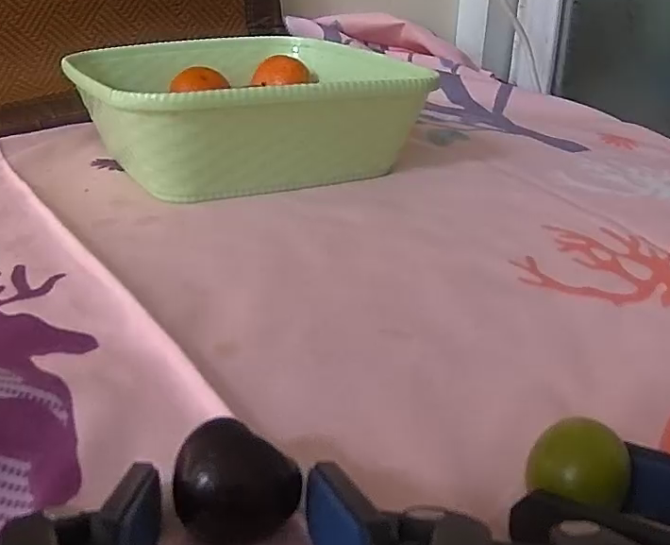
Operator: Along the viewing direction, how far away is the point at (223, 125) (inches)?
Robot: 11.6
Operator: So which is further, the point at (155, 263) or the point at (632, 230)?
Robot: point at (632, 230)
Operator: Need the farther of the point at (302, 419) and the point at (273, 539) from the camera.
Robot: point at (302, 419)
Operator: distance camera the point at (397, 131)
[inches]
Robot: 13.7
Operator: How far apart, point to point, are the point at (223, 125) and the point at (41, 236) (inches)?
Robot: 3.5
